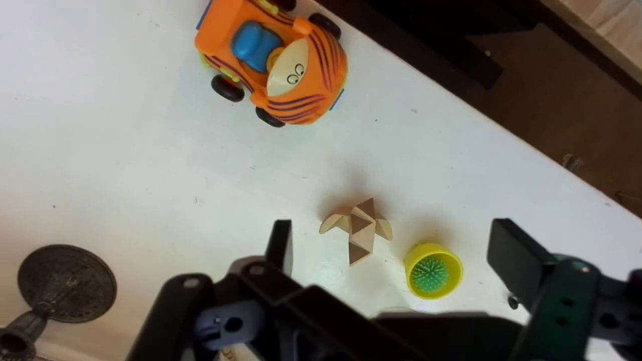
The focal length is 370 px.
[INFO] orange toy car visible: yes
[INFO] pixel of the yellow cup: x=454, y=272
